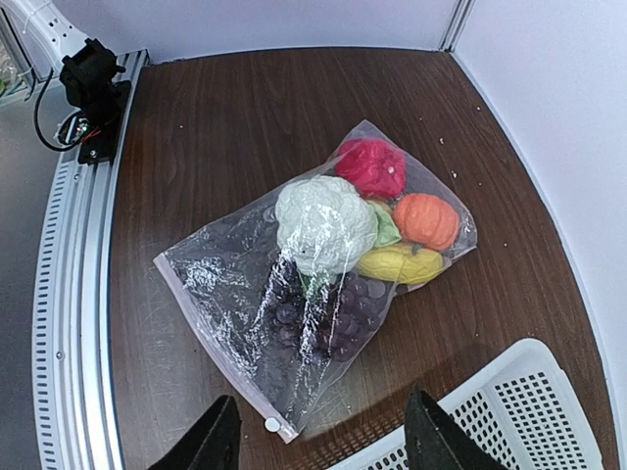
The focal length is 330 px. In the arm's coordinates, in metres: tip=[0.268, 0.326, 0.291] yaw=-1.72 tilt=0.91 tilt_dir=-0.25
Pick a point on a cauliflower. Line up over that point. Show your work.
Cauliflower: at (327, 225)
Where the gripper would land: (292, 400)
Gap right in the picture ≈ 0.029 m
Gap up in the picture ≈ 0.164 m
Picture right, in the arm's axes = (cos(yaw), sin(yaw)) = (cos(-1.72), sin(-1.72)) = (-0.149, -0.989)
Picture up, in the arm's axes = (-sin(yaw), cos(yaw)) = (0.989, -0.149)
Move = gap right · picture right + gap up · picture up = 0.029 · (-0.149, -0.989) + 0.164 · (0.989, -0.149) = (0.158, -0.053) m
Goal = tip + move = (0.268, 0.326) + (0.158, -0.053) = (0.426, 0.273) m
Distance to move = √(0.158² + (-0.053)²) = 0.167 m
Already lined up (within 0.02 m)? 0.167 ≥ 0.02, so no
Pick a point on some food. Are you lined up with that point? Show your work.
Food: at (427, 220)
Where the gripper would land: (292, 400)
Gap right in the picture ≈ 0.138 m
Gap up in the picture ≈ 0.178 m
Picture right, in the arm's axes = (cos(yaw), sin(yaw)) = (cos(-1.72), sin(-1.72)) = (-0.149, -0.989)
Picture up, in the arm's axes = (-sin(yaw), cos(yaw)) = (0.989, -0.149)
Move = gap right · picture right + gap up · picture up = 0.138 · (-0.149, -0.989) + 0.178 · (0.989, -0.149) = (0.155, -0.163) m
Goal = tip + move = (0.268, 0.326) + (0.155, -0.163) = (0.423, 0.163) m
Distance to move = √(0.155² + (-0.163)²) = 0.225 m
Lined up (within 0.02 m)? 0.225 ≥ 0.02, so no
